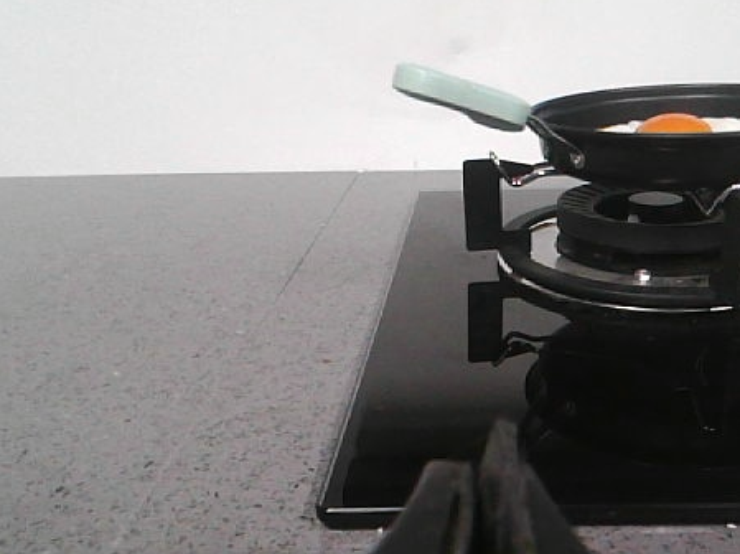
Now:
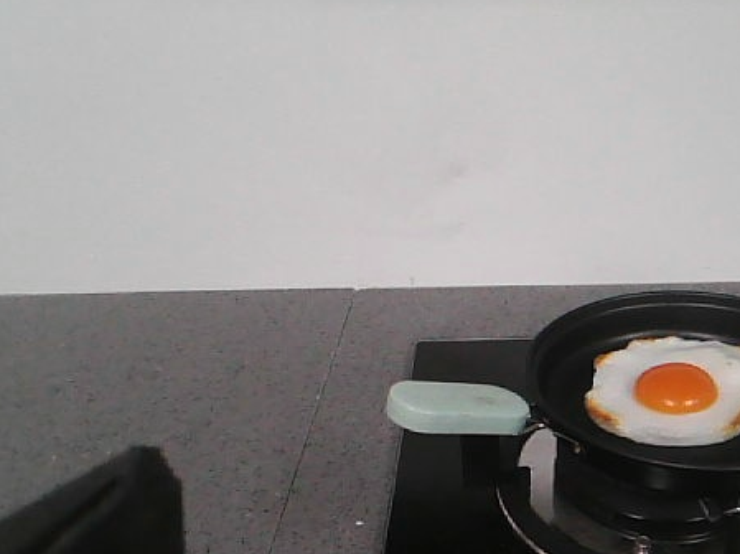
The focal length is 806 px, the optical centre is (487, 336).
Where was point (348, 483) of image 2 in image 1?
[352, 267]
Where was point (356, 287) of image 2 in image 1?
[360, 170]
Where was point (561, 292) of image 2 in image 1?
hidden
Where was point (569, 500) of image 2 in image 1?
[569, 258]
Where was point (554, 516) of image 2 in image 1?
[554, 265]
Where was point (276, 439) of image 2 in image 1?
[281, 245]
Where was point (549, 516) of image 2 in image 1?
[549, 264]
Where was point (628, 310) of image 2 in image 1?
[626, 102]
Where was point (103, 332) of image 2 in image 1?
[112, 194]
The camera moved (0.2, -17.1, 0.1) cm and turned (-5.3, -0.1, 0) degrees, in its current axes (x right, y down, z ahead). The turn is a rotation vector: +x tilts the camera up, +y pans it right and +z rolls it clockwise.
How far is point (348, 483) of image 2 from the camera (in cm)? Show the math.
In image 1: (352, 267)
Lens distortion: small
With the camera's turn undone = (352, 267) rotated by (5.3, 0.1, 0) degrees = (352, 191)
Parallax in y = 191 - 483 = -292 px
Pixels from centre = 191 - 336 = -145 px
Depth = (focal length * move down - pixels from centre * move ahead) / parallax = (806 * (-17.1) - (-145) * 0.1) / (-292) = (-13782.6 - (-14.5)) / (-292) = -13768.1 / (-292) = 47.2 cm
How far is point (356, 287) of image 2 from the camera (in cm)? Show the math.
In image 1: (360, 170)
Lens distortion: small
With the camera's turn undone = (360, 170) rotated by (5.3, 0.1, 0) degrees = (358, 91)
Parallax in y = 91 - 287 = -196 px
Pixels from centre = 91 - 336 = -245 px
Depth = (focal length * move down - pixels from centre * move ahead) / parallax = (806 * (-17.1) - (-245) * 0.1) / (-196) = (-13782.6 - (-24.5)) / (-196) = -13758.1 / (-196) = 70.2 cm
